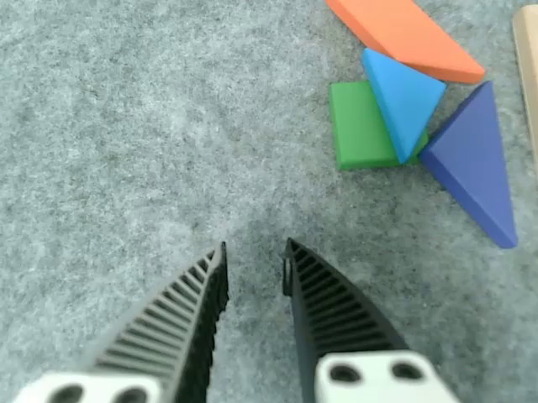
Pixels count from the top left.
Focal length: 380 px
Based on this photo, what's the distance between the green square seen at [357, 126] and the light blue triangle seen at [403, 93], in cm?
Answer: Roughly 1.9 centimetres.
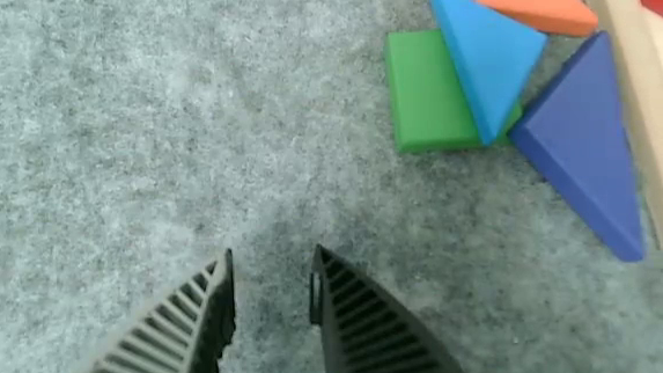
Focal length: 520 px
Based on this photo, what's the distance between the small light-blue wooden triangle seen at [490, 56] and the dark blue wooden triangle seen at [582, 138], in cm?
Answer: Roughly 3.4 centimetres.
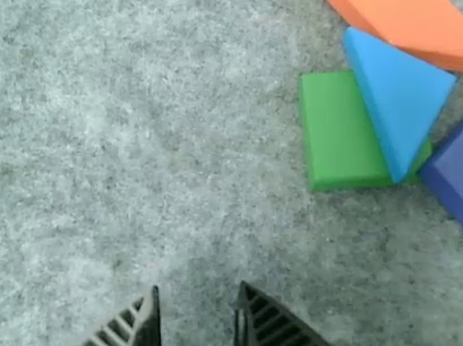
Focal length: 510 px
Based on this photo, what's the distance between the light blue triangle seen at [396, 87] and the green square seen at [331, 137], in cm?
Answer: Roughly 2.1 centimetres.
